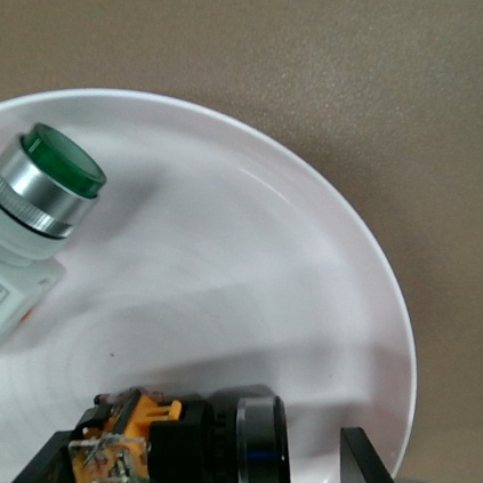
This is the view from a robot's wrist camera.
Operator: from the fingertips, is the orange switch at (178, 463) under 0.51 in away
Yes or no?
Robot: no
